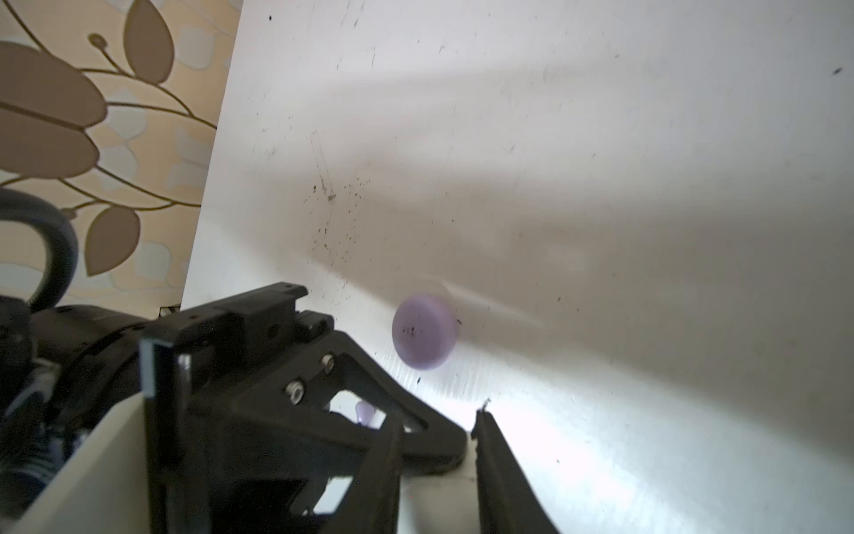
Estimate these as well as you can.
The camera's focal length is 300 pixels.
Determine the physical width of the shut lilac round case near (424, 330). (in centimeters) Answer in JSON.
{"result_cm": 4.6}

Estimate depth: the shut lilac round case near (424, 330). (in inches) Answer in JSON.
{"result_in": 7.7}

